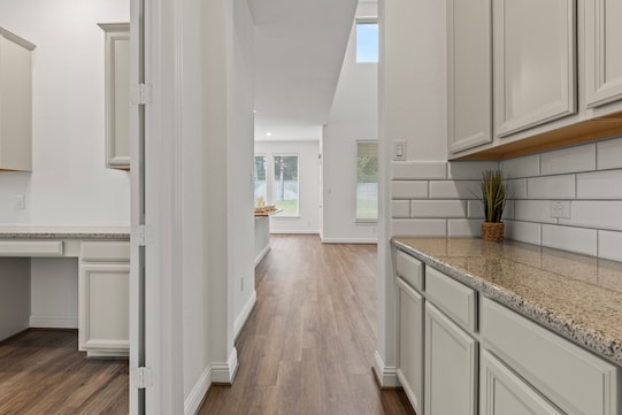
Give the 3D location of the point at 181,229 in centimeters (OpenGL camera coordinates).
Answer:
(-60, -10, -174)

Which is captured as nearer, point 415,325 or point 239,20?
point 415,325

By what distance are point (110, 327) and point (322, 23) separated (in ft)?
10.1

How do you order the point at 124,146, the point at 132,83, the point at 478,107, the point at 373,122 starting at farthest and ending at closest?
the point at 373,122
the point at 124,146
the point at 478,107
the point at 132,83

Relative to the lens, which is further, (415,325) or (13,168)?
(13,168)

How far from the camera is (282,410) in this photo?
77.3 inches

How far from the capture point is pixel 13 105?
2.90m

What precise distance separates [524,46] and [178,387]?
2029mm

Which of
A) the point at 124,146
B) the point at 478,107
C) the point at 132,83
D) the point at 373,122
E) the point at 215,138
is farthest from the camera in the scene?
the point at 373,122

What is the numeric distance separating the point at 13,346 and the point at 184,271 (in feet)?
6.76

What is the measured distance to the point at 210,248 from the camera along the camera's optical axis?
224cm

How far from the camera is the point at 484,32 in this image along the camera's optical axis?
5.72 feet

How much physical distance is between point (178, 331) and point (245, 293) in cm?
175

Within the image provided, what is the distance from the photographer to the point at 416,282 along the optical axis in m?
1.76

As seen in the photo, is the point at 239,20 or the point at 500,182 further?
the point at 239,20

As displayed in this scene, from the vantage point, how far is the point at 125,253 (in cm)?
244

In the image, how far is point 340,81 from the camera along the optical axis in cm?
788

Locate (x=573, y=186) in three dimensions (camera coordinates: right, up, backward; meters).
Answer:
(1.11, 0.09, -1.62)

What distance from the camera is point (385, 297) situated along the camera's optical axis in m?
2.22

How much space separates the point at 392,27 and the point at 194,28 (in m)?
1.12

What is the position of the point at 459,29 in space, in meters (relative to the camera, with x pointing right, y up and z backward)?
(0.79, 0.96, -2.01)

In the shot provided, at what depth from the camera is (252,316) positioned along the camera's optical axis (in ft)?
11.4

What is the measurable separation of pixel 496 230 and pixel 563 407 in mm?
1367
